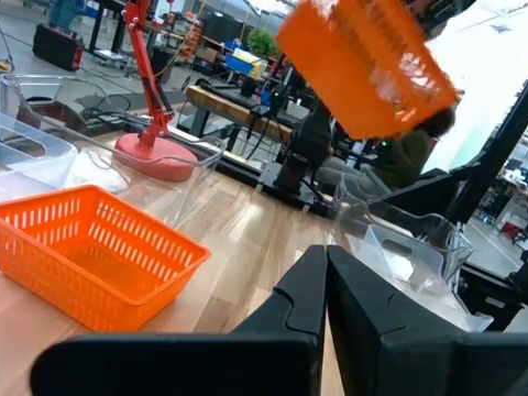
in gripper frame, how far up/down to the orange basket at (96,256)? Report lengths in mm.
133 mm down

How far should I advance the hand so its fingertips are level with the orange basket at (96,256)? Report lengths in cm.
approximately 24.3 cm

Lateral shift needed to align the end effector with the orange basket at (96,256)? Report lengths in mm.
230 mm left

